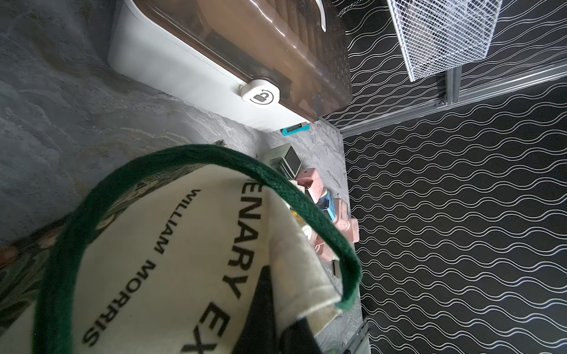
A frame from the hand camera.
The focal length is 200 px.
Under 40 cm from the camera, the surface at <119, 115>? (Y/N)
Y
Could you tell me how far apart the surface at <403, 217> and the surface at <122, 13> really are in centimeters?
93.7 cm
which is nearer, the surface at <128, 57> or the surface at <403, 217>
The surface at <128, 57>
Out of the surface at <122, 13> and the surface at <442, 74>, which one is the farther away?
The surface at <442, 74>
